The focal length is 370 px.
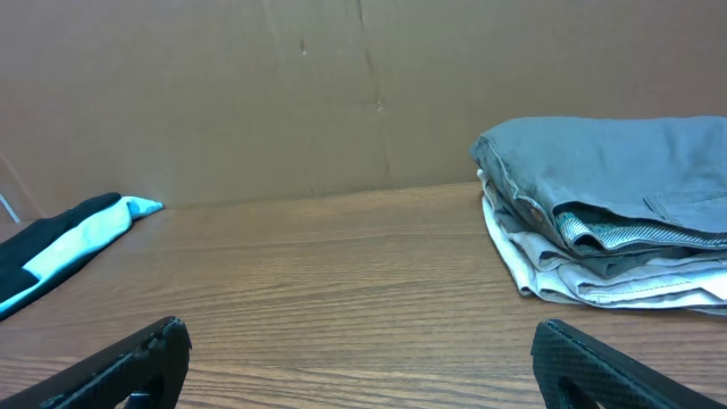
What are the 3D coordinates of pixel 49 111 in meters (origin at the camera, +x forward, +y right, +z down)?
(0.711, -0.606, -0.177)

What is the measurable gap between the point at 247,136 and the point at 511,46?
45.8 centimetres

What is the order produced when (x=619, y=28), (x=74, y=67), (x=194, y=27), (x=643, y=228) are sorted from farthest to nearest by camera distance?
1. (x=74, y=67)
2. (x=194, y=27)
3. (x=619, y=28)
4. (x=643, y=228)

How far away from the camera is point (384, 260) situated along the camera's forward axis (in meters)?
0.457

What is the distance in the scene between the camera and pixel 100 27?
616 mm

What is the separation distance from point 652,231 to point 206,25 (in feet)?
2.109

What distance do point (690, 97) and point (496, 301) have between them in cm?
45.5

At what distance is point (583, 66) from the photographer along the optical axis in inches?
20.89

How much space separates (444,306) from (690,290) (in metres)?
0.200

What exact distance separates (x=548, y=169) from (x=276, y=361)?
32.6 centimetres

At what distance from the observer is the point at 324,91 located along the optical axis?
60.6 centimetres

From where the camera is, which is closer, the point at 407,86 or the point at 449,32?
the point at 449,32

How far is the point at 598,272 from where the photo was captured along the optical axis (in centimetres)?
32.4

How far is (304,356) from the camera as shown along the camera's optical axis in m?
0.340

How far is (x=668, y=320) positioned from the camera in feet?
0.990

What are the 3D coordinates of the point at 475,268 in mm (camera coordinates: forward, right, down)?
(411, 129, 73)

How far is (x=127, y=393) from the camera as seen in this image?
7.2 centimetres

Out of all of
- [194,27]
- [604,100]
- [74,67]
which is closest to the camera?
[604,100]

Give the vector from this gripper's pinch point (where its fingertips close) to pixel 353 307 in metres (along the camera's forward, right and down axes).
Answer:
(0.294, -0.006, 0.075)

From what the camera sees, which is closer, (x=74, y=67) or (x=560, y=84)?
(x=560, y=84)

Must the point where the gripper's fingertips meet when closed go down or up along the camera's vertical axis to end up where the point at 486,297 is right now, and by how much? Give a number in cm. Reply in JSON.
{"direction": "down", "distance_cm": 5.9}

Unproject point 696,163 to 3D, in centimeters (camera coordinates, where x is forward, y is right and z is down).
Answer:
(33.5, 30.9, -3.7)

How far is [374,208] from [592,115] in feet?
1.190

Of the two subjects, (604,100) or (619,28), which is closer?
(619,28)

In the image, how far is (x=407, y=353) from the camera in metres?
0.322

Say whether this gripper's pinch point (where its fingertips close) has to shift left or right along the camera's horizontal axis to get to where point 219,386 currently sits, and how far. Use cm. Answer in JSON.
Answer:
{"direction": "left", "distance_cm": 12.5}

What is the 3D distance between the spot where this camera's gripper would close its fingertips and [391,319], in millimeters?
282
